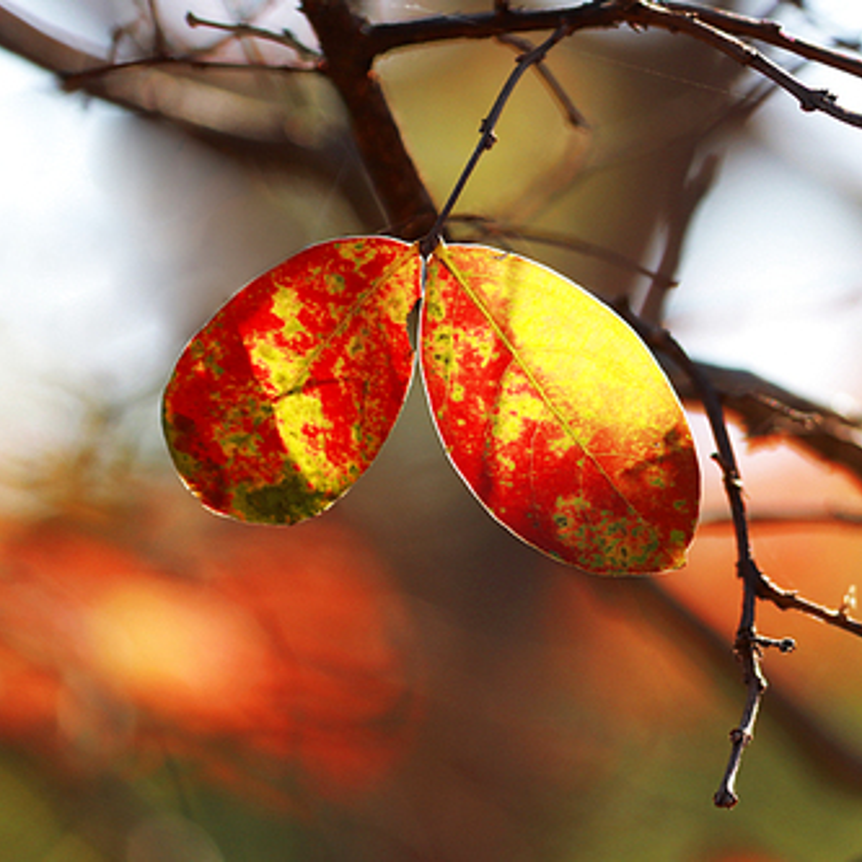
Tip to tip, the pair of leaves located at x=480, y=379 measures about 62 mm.
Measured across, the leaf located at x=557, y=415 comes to 27 mm.
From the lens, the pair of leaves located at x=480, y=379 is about 102 mm away.
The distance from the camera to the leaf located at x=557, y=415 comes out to 100 mm.
